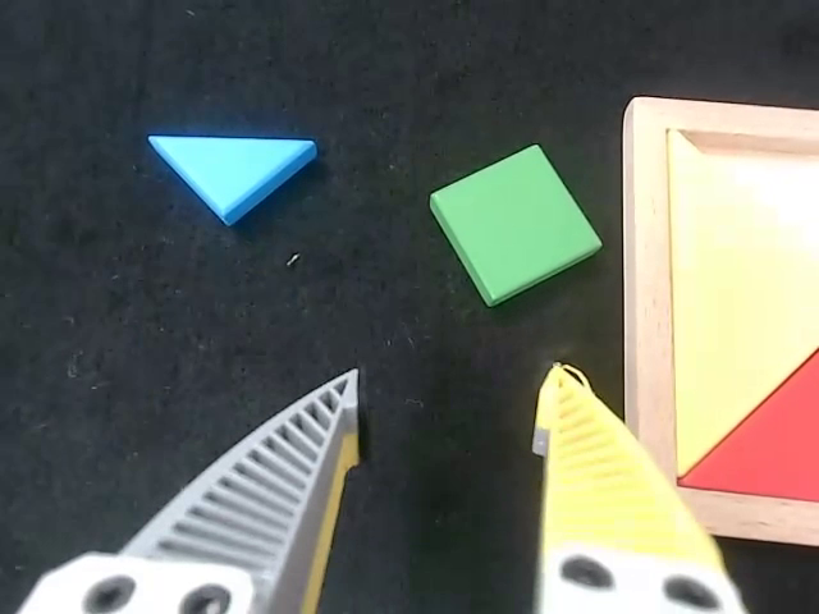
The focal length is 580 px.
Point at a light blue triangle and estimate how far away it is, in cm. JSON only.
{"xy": [230, 166], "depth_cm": 16.4}
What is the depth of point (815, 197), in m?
0.170
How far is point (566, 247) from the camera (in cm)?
15.8
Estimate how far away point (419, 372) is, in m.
0.157
